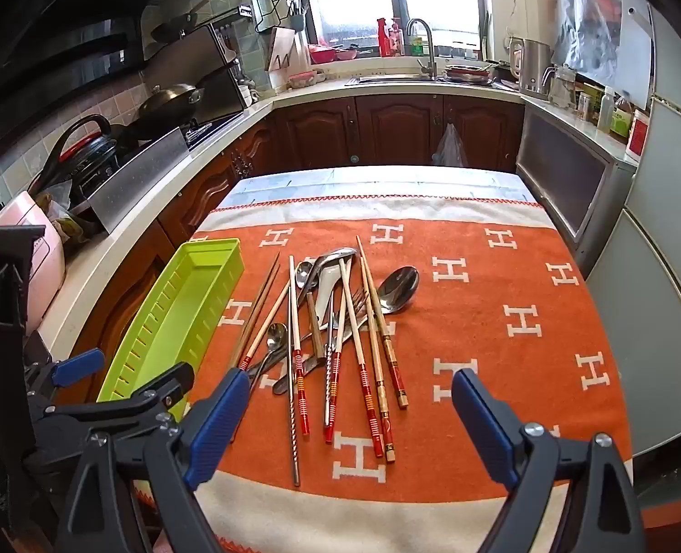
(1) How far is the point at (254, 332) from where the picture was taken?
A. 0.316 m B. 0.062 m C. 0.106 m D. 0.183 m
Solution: A. 0.316 m
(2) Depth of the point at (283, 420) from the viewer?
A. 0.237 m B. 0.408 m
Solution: A. 0.237 m
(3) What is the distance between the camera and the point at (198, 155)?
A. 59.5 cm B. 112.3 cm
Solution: A. 59.5 cm
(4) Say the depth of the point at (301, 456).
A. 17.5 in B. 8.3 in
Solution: B. 8.3 in
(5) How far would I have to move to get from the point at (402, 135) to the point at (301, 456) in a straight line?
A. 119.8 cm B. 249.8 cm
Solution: A. 119.8 cm
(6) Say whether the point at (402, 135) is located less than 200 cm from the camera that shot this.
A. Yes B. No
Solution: A. Yes
